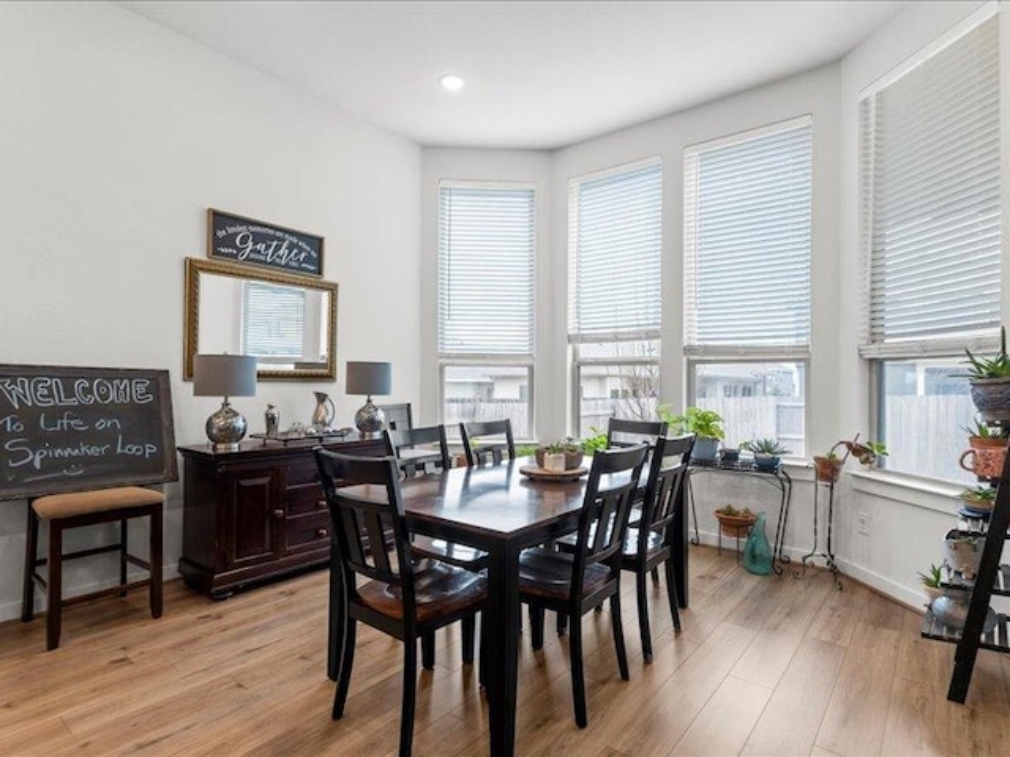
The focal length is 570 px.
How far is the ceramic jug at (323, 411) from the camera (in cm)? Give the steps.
Opposite edges: (325, 392), (322, 431)
Real size ≈ 27.4 cm
Size in the image = sqrt((325 - 322)^2 + (431 - 392)^2) = 39 px
Distance from the camera = focal length * real size / size in the image = 570 * 27.4 / 39 = 400.5 cm
